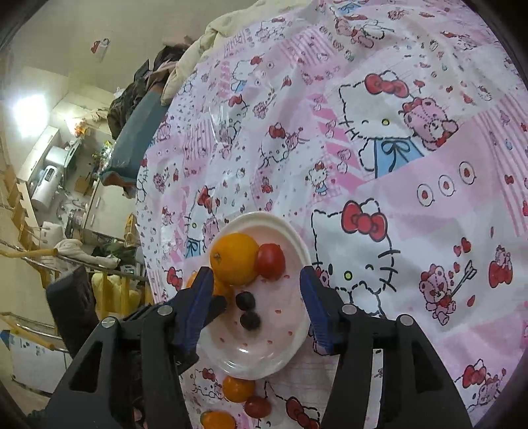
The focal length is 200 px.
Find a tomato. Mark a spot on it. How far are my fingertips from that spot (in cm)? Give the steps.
Where the fingertips would meet: pixel (257, 275), depth ≈ 12.9 cm
Tomato: pixel (270, 264), depth ≈ 20.7 cm
Forward = object depth - fingertip depth = 20.7 - 12.9 = 7.8 cm
Right of the fingertips ≈ 1.4 cm
Down from the fingertips ≈ 1.0 cm
Straight-line distance = √(forward² + right² + down²) = √(7.8² + 1.4² + 1.0²) = 8.0 cm
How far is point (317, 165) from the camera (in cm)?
20.6
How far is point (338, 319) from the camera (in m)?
0.072
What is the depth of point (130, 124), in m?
0.514
